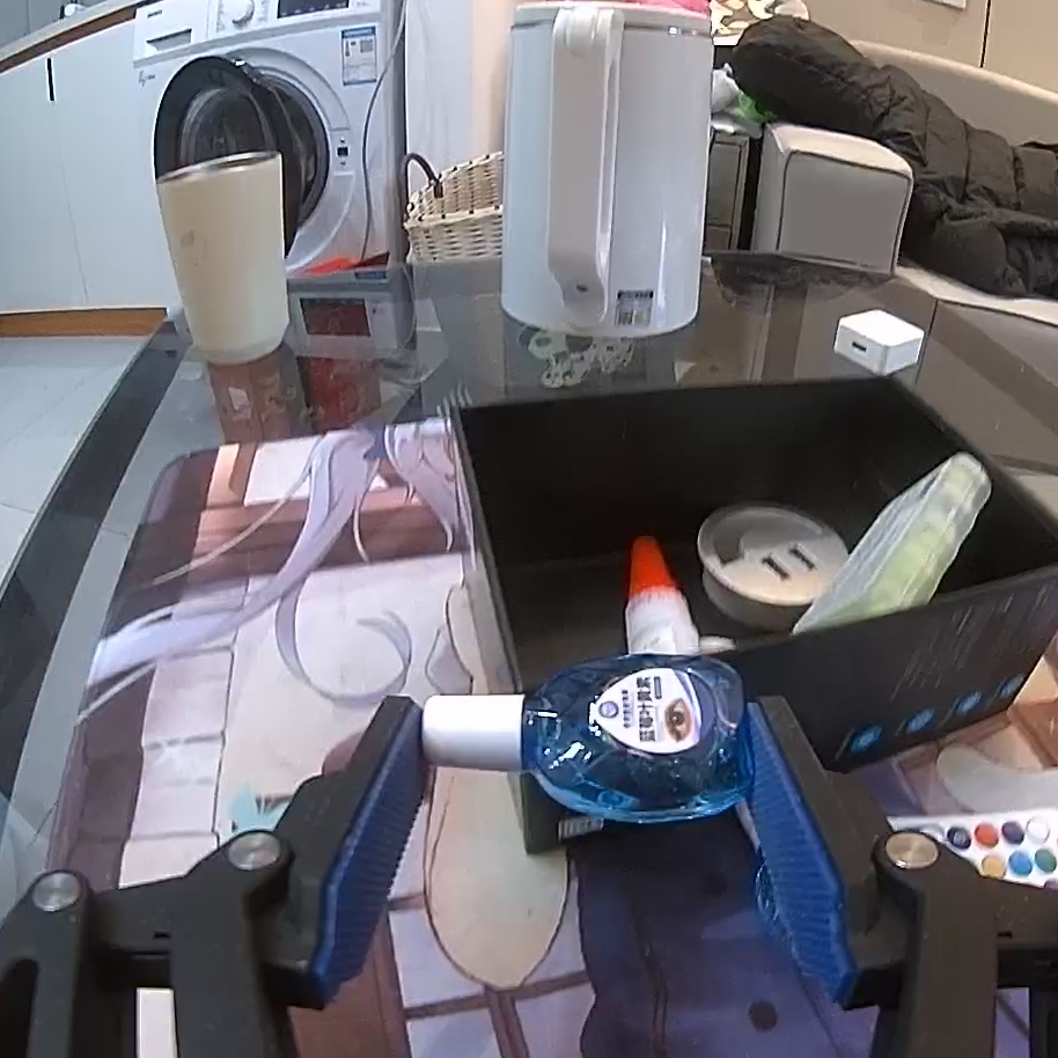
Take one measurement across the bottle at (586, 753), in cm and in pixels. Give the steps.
Actual size: about 2.6 cm
Edge pixels: (586, 663), (586, 813)
Apparent size = 813 - 663 = 150 px
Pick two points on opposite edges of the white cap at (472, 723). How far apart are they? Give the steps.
Actual size: about 1.3 cm
Edge pixels: (470, 768), (474, 695)
Apparent size = sqrt((474 - 470)^2 + (768 - 695)^2) = 73 px
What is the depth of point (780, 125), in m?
1.023
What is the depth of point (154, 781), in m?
0.183
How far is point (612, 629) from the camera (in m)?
0.244
